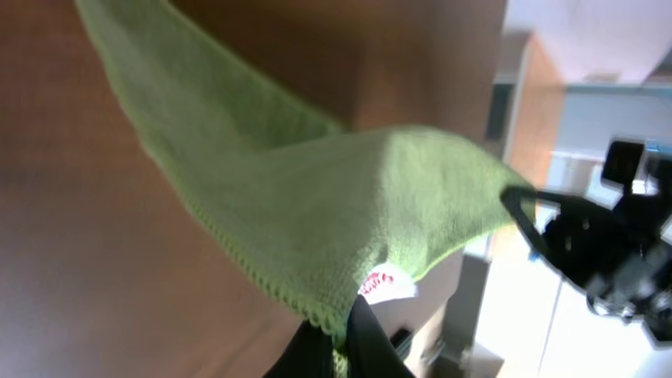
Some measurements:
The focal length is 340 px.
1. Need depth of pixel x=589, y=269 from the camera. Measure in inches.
10.3
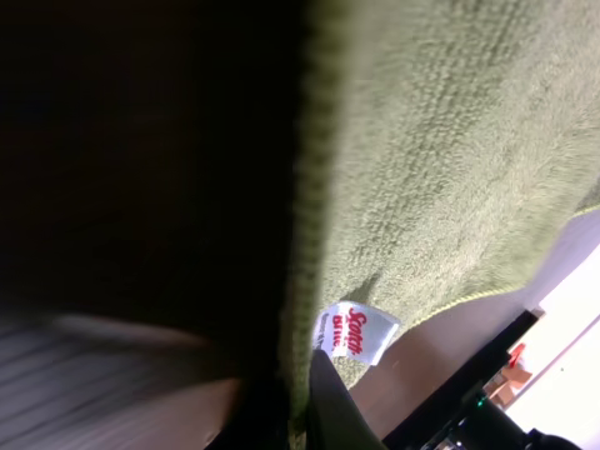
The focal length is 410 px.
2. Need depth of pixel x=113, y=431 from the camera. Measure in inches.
2.9
